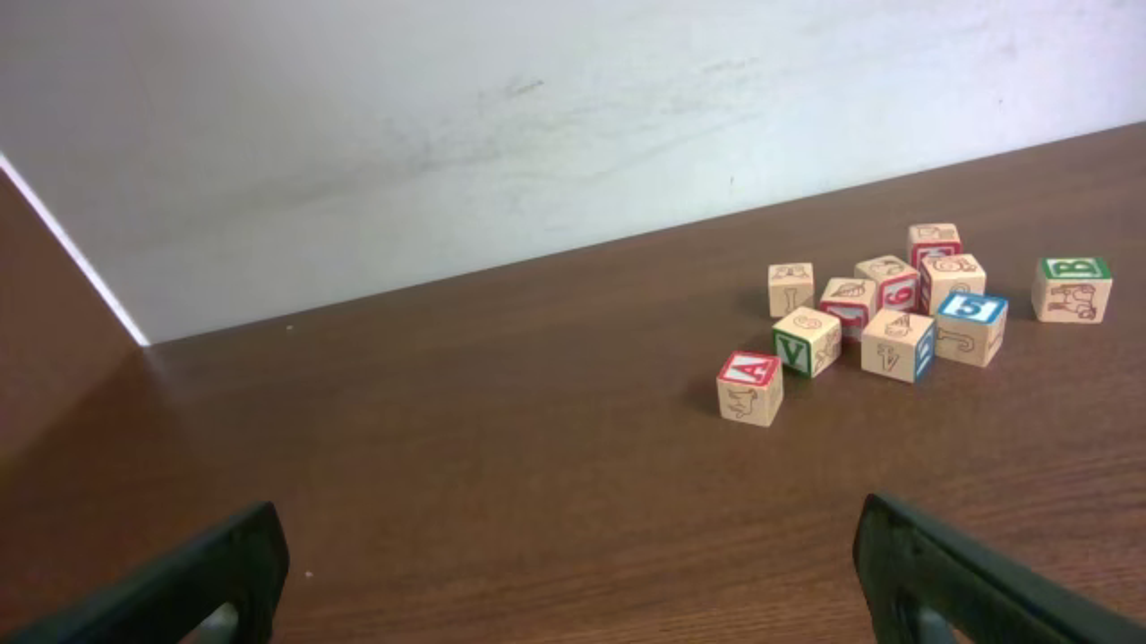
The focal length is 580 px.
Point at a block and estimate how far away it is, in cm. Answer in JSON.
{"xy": [1071, 287], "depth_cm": 34.1}
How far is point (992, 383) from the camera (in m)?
0.33
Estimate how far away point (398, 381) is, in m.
0.48
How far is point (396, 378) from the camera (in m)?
0.48
